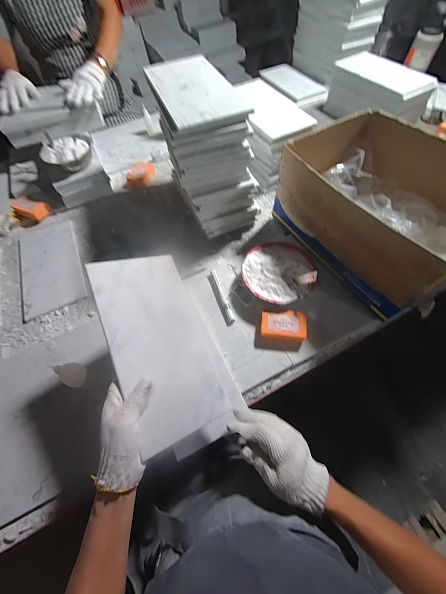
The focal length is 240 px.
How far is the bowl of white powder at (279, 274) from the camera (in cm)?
57.1
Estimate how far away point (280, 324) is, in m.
0.505
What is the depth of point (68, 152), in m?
0.710
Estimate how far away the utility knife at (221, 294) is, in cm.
57.1
